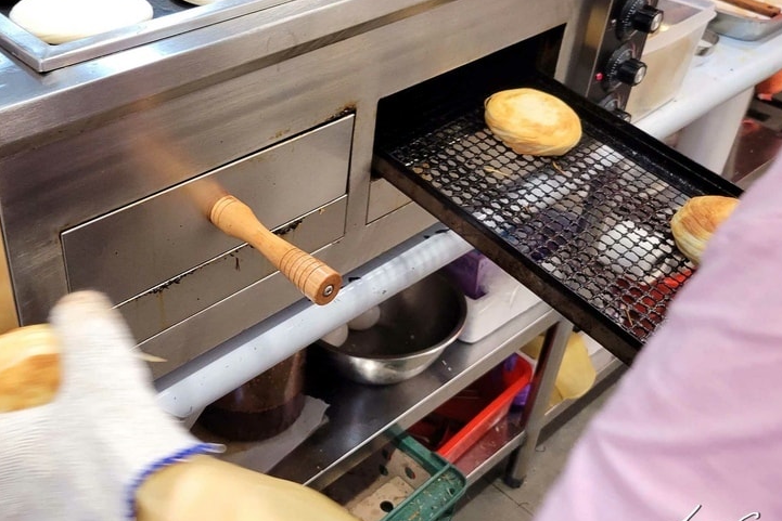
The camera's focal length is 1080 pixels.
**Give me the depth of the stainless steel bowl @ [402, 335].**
1470 mm

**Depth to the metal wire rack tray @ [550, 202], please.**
967 mm

